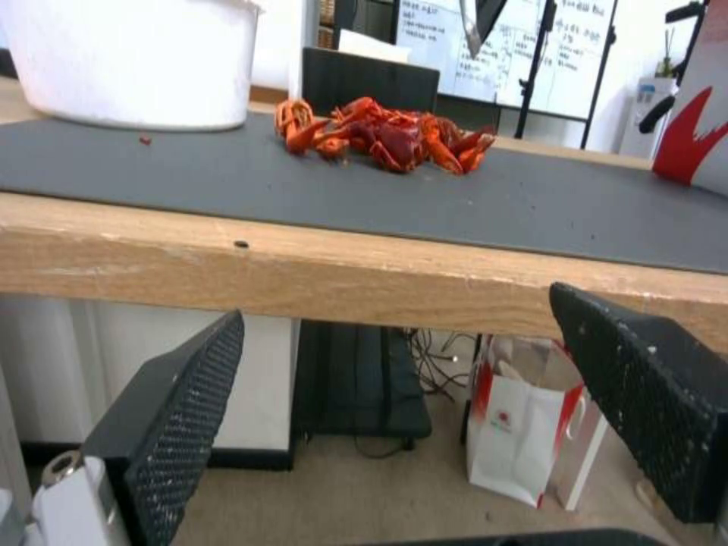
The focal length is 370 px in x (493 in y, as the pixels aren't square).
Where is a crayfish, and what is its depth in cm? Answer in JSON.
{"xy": [400, 139], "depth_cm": 29.5}
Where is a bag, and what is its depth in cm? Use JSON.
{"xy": [522, 406], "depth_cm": 99.4}
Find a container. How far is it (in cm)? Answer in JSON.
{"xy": [165, 65], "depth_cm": 29.1}
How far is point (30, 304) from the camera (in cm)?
80.5
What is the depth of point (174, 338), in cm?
91.1
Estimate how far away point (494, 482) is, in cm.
107.5
